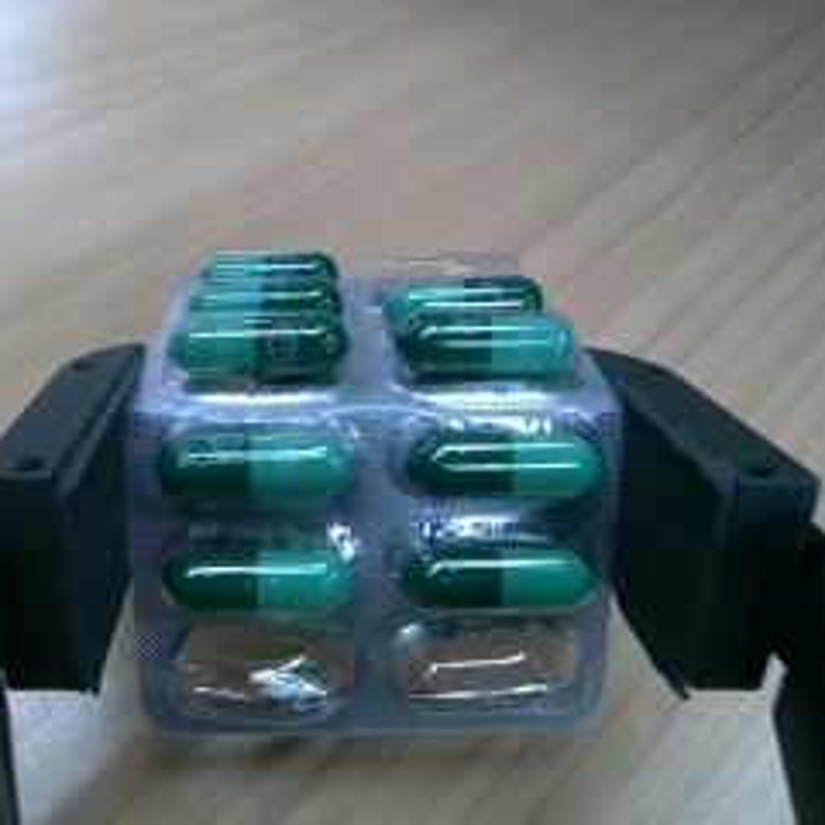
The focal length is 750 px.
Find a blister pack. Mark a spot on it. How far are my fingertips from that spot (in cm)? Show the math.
Where the fingertips would meet: pixel (376, 462), depth ≈ 11.4 cm
Blister pack: pixel (376, 421), depth ≈ 7.9 cm
Forward = object depth - fingertip depth = 7.9 - 11.4 = -3.5 cm
Right of the fingertips ≈ -0.3 cm
Down from the fingertips ≈ -0.7 cm
Distance = √(forward² + right² + down²) = √((-3.5)² + (-0.3)² + (-0.7)²) = 3.6 cm
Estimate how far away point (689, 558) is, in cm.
7.3
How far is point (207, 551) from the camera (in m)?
0.081
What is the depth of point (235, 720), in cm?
8.4
